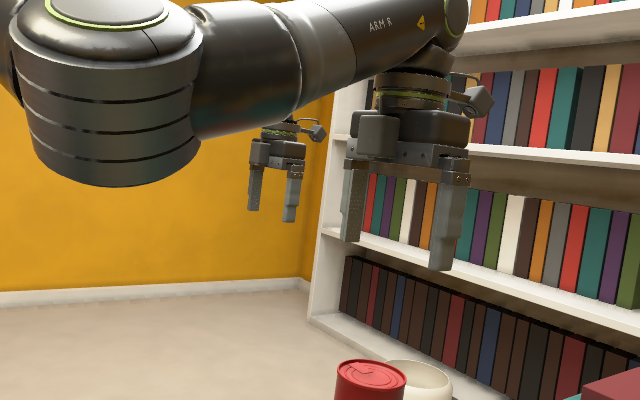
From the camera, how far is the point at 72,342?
8.657 ft

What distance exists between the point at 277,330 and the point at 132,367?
0.968 m

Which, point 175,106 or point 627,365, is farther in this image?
point 627,365

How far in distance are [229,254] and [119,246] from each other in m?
0.809

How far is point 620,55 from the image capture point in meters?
2.316

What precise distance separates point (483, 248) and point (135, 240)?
2224 millimetres

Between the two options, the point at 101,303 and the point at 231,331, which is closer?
the point at 231,331

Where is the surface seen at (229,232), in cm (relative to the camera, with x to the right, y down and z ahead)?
(-67.4, 24.2, 387.4)

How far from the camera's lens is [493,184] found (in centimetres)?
280.8

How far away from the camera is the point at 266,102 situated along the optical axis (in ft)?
1.021

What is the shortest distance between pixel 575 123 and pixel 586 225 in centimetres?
44.7

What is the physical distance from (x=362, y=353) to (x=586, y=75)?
182.9cm

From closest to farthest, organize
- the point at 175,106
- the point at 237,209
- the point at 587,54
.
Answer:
the point at 175,106 < the point at 587,54 < the point at 237,209

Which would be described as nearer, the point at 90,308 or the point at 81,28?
the point at 81,28

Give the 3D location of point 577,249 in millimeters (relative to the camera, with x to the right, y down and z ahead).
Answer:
(1111, 213, 2242)

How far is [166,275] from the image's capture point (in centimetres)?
363.3

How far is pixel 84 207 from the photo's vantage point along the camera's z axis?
3.252 m

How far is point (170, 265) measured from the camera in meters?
3.639

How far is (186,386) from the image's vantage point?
7.623 feet

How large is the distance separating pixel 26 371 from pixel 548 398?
230.6cm

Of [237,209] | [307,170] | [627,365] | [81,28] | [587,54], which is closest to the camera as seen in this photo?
[81,28]

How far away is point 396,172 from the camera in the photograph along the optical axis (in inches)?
133.90

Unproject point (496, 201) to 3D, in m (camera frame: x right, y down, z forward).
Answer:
(0.874, 0.007, 2.575)
